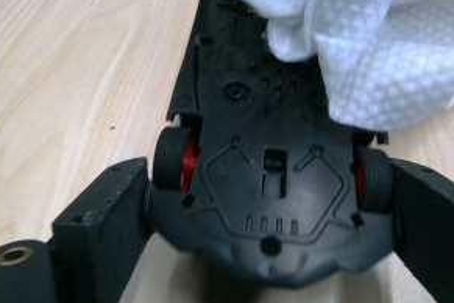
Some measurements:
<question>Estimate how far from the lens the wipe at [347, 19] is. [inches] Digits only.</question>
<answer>3.7</answer>
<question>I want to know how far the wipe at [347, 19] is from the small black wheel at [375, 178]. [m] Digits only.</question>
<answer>0.045</answer>
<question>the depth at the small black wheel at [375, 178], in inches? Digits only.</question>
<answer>3.2</answer>
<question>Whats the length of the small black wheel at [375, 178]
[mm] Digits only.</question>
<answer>15</answer>
